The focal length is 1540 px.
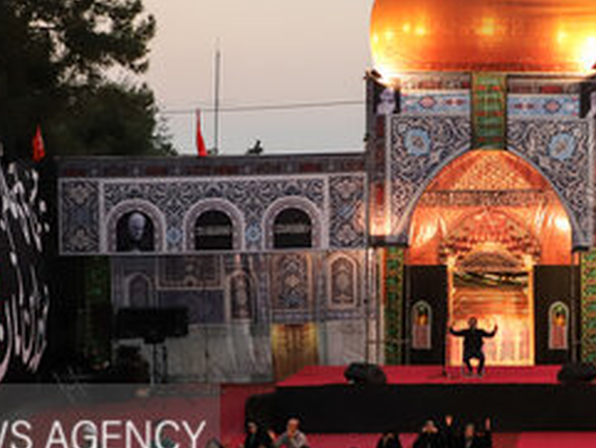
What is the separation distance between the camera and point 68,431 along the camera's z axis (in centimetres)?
1901

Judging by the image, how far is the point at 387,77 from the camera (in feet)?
79.4

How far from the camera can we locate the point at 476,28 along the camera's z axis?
77.8 feet

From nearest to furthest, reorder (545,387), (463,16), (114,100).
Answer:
(545,387), (463,16), (114,100)

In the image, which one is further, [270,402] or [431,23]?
[431,23]

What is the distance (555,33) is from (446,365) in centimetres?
552

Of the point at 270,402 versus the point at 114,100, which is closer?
the point at 270,402

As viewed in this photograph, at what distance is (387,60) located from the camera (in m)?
24.5

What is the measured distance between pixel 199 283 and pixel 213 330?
76 cm

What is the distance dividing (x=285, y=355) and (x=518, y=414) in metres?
4.88

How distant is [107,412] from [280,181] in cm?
443

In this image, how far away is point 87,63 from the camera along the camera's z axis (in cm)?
2804

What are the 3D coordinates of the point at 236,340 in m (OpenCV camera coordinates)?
(-0.94, 1.78, 23.93)

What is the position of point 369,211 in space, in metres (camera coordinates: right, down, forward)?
(1.06, -0.18, 22.83)

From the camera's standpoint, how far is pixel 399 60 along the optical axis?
24268 millimetres

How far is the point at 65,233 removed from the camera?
2360cm

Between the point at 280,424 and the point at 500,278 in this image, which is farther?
the point at 500,278

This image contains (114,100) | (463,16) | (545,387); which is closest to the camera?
(545,387)

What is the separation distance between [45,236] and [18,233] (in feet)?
6.02

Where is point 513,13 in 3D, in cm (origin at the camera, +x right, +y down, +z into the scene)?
(333, -326, 2367)

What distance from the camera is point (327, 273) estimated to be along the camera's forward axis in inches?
930

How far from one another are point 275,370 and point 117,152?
8794 mm

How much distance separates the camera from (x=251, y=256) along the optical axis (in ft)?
78.1
